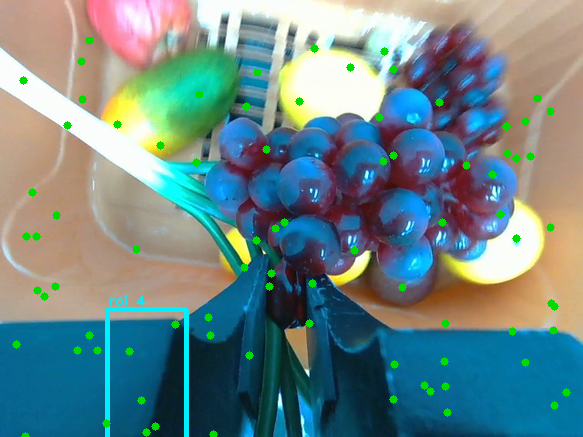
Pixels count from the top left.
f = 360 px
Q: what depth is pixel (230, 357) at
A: 60 mm
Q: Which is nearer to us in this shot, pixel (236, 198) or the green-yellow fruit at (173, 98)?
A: pixel (236, 198)
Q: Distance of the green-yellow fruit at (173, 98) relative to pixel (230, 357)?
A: 203 mm
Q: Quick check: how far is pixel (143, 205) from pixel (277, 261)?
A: 206 mm
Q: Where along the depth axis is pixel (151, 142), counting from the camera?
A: 226 mm
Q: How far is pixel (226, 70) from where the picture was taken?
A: 241 mm
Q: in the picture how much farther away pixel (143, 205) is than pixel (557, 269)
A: 62 mm
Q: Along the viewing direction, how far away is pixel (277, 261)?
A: 134 mm
